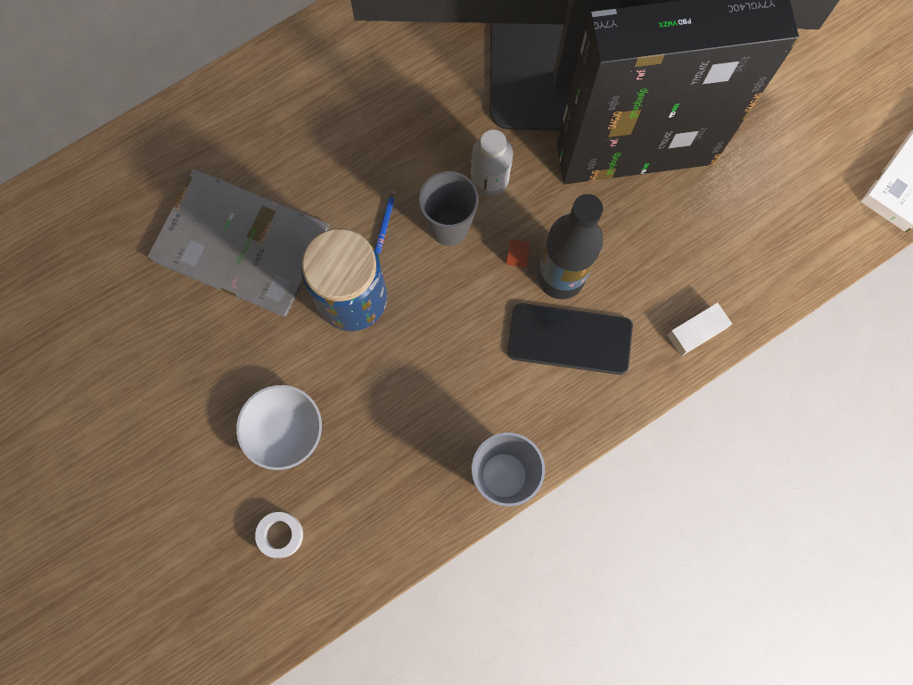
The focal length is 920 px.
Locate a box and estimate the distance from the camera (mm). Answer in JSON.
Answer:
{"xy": [669, 84], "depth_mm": 941}

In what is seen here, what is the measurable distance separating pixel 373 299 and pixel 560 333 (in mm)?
236

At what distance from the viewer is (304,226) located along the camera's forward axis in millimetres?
1144

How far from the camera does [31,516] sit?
3.526 ft

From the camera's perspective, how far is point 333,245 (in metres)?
1.000

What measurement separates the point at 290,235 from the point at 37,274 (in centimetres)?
31.5

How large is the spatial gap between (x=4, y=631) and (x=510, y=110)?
864mm

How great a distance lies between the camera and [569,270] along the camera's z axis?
102.2cm

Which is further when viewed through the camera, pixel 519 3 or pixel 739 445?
pixel 739 445

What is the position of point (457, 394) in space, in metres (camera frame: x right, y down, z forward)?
(0.002, 0.063, 1.109)

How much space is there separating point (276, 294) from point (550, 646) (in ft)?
3.174

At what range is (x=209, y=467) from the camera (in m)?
1.088

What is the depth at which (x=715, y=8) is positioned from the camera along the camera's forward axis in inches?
35.09

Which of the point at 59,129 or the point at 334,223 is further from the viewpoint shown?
the point at 59,129

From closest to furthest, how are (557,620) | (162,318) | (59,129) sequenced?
(162,318) → (557,620) → (59,129)

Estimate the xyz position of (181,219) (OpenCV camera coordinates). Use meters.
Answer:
(-0.341, -0.152, 1.145)

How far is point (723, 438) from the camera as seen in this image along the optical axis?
72.05 inches

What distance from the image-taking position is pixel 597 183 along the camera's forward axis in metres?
1.170
